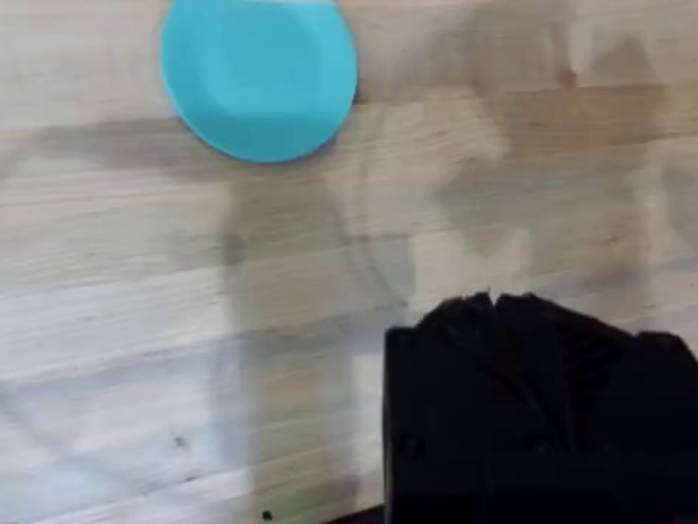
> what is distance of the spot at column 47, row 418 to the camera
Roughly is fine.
That's 32 cm.
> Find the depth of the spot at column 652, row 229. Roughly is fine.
43 cm from the camera.
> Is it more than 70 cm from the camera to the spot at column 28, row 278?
no
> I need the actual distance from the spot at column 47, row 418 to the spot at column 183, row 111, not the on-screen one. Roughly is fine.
It comes to 20 cm.
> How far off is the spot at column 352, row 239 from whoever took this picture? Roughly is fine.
The spot at column 352, row 239 sits about 36 cm away.
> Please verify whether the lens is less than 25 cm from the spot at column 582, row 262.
no
